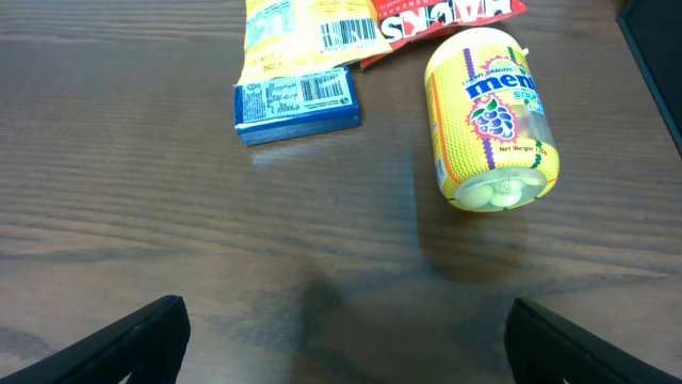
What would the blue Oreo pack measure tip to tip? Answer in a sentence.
The overall length of the blue Oreo pack works out to 7.6 cm.
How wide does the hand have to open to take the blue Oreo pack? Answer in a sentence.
To fit around the blue Oreo pack, the fingers should spread 3.9 cm.
